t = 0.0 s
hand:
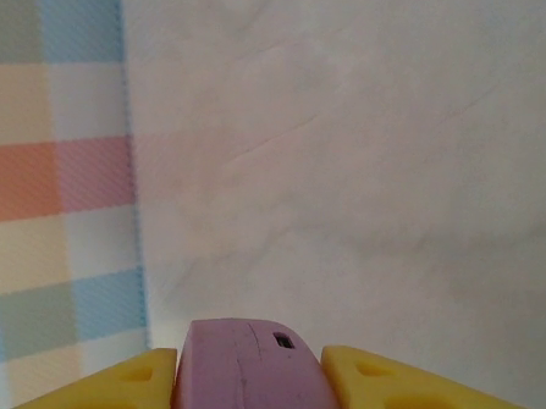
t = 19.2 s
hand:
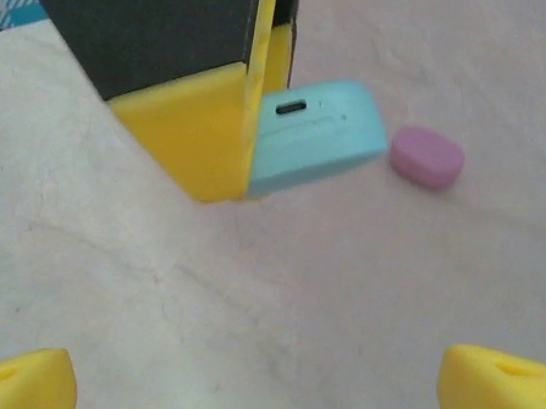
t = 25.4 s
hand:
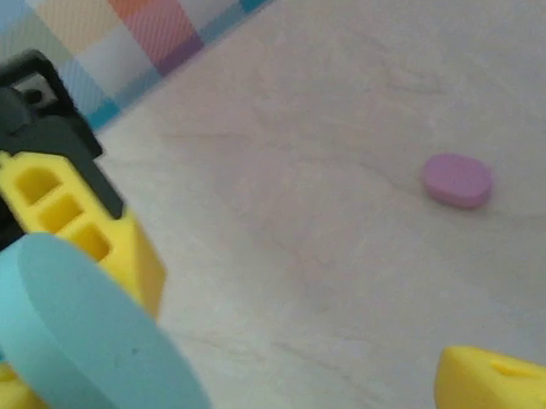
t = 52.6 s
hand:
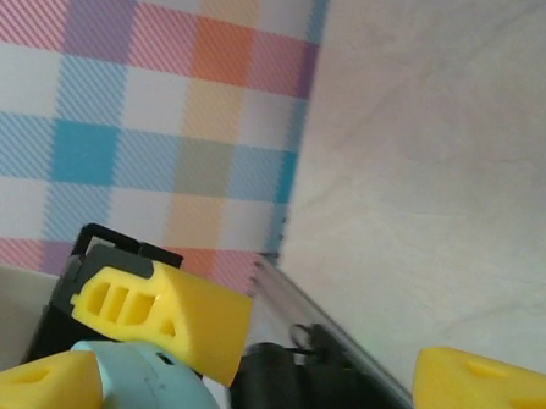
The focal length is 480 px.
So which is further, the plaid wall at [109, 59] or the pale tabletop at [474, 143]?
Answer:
the plaid wall
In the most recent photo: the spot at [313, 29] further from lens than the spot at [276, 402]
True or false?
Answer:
true
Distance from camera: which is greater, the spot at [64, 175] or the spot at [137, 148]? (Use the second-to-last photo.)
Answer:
the spot at [137, 148]
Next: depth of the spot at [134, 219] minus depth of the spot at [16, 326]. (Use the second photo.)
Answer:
around 2.3 inches
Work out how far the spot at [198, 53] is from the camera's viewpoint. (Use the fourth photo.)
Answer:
around 27.0 inches
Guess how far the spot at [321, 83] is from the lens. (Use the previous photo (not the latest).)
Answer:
around 22.7 inches
